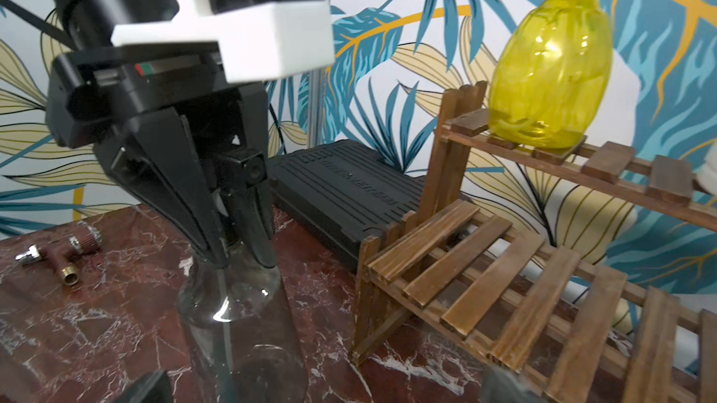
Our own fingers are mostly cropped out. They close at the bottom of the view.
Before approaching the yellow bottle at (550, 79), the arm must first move one hundred eighty-six millimetres to the right and forty-five millimetres up.
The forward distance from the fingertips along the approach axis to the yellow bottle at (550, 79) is two hundred thirty-one millimetres.
